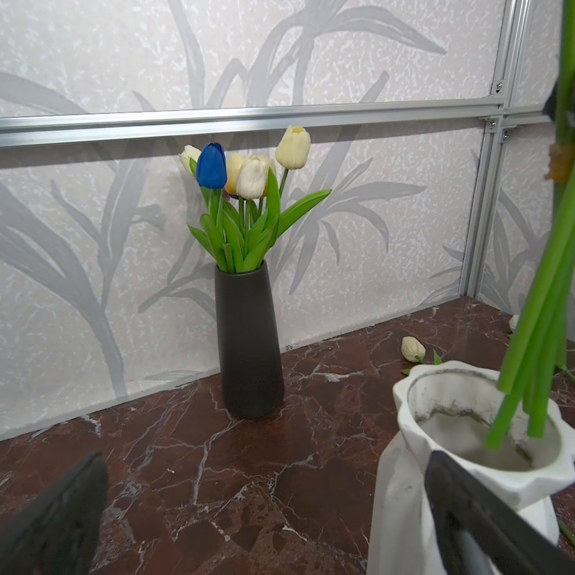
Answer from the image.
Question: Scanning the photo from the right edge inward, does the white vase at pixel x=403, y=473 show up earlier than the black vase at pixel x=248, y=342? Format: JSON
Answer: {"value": "yes"}

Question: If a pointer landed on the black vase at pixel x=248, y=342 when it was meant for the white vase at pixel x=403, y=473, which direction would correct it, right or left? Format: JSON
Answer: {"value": "right"}

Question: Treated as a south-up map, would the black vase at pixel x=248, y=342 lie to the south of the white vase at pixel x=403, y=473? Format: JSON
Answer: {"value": "yes"}

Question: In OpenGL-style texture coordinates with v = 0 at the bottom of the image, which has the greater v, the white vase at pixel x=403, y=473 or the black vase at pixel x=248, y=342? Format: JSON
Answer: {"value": "the black vase"}

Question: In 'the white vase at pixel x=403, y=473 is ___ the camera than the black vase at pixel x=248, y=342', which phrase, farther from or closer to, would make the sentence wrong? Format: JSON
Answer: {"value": "farther from"}

